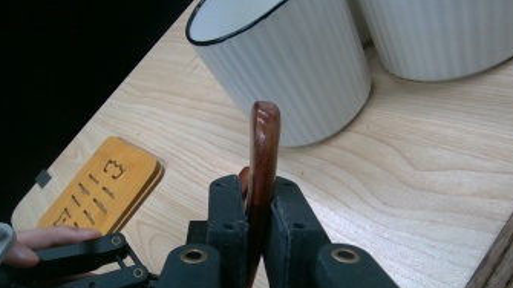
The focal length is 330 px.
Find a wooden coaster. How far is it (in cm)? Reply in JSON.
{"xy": [112, 186], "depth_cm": 33.0}
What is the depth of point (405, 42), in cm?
17.6
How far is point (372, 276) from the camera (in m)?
0.062
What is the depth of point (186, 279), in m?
0.062
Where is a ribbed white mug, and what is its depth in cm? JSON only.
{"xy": [279, 48], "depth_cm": 16.2}
